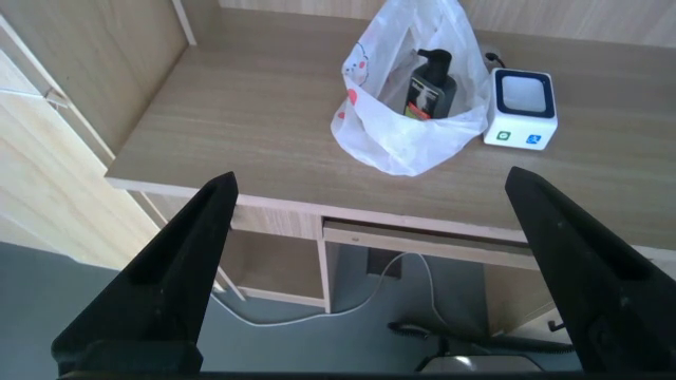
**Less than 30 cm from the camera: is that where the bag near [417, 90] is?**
no

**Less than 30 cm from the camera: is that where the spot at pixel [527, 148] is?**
no

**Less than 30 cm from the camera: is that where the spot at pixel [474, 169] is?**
no

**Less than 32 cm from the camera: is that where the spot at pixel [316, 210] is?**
no

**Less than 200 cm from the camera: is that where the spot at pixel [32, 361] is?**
yes

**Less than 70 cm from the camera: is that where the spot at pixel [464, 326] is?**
no

